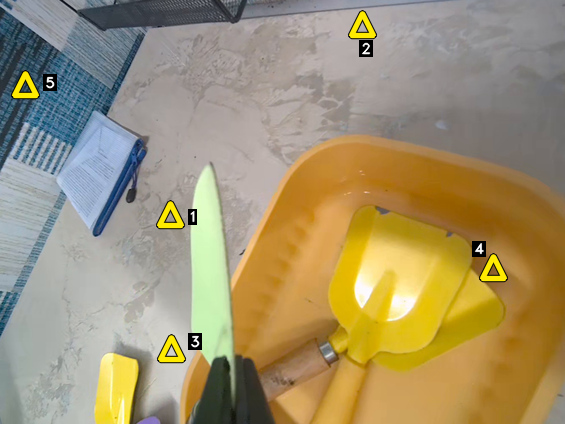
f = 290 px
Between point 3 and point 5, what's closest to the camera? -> point 3
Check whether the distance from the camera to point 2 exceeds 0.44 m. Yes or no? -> no
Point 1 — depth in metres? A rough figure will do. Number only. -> 0.37
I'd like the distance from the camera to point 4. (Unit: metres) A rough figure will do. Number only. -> 0.21
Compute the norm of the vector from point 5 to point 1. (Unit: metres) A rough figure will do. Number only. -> 0.40
